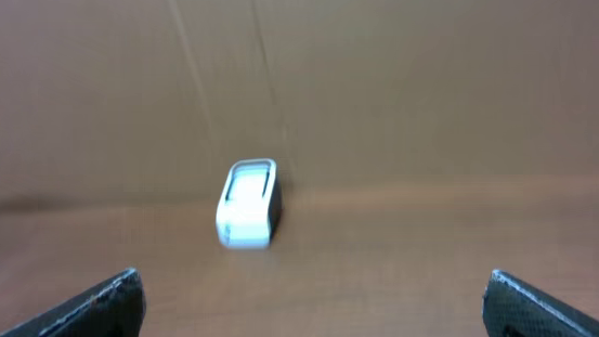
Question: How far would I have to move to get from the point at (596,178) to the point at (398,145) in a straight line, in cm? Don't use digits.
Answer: thirty-two centimetres

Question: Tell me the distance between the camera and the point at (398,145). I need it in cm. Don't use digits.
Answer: sixty-three centimetres

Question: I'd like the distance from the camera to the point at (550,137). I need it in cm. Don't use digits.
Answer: fifty-seven centimetres

